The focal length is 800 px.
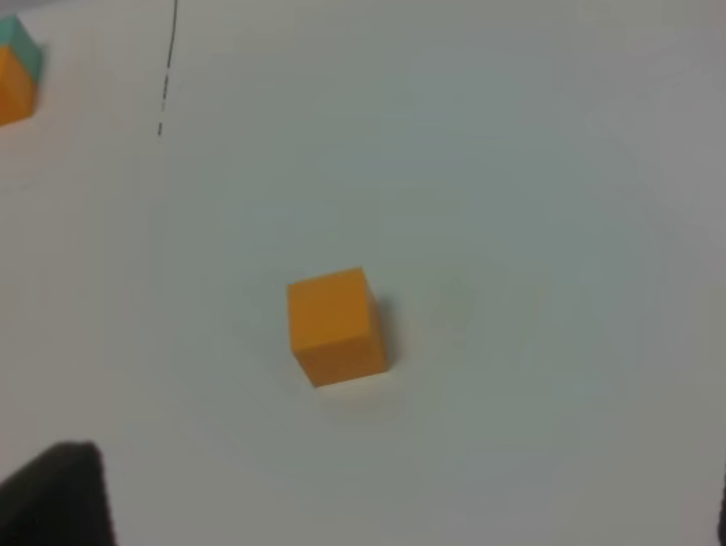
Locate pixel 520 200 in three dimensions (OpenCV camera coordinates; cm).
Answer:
(9.0, -4.1, 46.1)

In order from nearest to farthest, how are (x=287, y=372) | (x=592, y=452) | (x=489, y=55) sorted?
1. (x=592, y=452)
2. (x=287, y=372)
3. (x=489, y=55)

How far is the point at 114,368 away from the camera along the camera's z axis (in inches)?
17.51

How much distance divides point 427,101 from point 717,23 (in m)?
0.192

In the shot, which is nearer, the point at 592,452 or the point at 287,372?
the point at 592,452

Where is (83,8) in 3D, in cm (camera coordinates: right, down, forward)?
(-23.9, -22.6, 70.2)

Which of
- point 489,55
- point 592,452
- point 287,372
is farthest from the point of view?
point 489,55

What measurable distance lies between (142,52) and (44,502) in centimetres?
59.2

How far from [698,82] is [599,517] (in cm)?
28.5

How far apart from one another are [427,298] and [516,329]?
0.051 meters

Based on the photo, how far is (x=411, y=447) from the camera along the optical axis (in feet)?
1.240

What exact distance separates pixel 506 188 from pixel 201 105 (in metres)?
0.240

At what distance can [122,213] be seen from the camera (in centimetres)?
52.4

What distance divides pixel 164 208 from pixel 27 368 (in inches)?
5.02

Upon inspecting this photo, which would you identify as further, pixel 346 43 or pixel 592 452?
pixel 346 43

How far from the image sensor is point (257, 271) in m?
0.468

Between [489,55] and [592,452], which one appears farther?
[489,55]

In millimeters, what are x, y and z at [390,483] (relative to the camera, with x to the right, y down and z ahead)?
(13, 96, 369)

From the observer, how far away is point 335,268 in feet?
1.501

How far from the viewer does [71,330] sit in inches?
18.47

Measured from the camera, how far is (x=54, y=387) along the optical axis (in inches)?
17.53

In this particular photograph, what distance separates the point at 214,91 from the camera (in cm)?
58.9

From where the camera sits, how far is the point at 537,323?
0.406 metres
